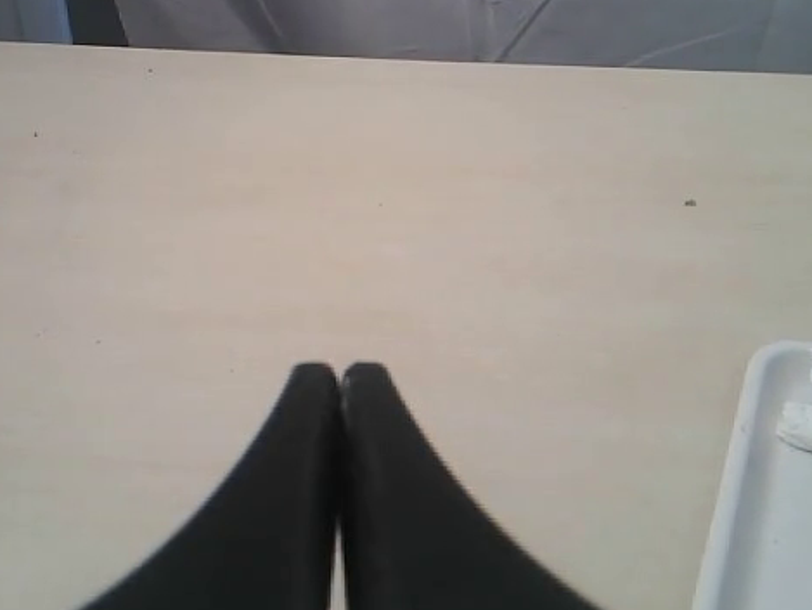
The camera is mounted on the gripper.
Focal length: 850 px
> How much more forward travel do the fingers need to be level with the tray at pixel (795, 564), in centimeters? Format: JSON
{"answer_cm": 13.1}
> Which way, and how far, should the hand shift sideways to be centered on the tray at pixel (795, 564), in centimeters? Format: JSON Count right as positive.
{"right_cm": 15.6}
